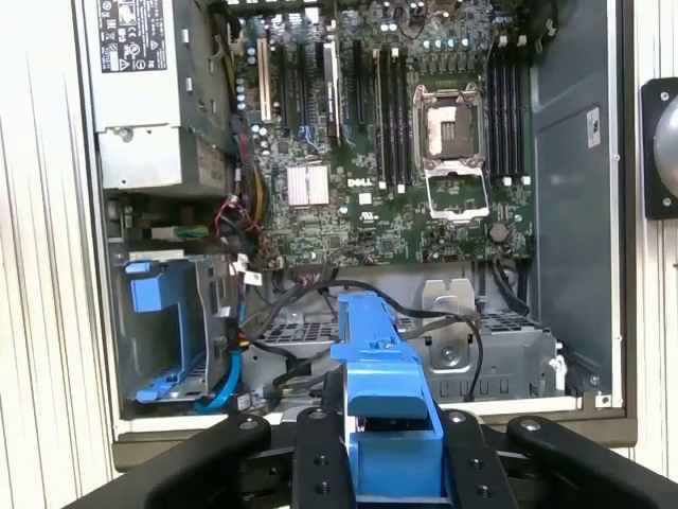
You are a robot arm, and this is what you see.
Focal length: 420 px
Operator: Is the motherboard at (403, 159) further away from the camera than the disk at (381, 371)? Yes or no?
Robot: Yes.
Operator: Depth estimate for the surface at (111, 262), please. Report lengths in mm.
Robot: Approx. 328mm.
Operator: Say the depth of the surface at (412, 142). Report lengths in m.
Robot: Approx. 0.455m.
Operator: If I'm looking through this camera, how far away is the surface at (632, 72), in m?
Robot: Approx. 0.308m.
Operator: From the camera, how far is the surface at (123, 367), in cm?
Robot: Approx. 34.2cm.
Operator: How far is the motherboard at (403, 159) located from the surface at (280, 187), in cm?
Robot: Approx. 13.9cm.
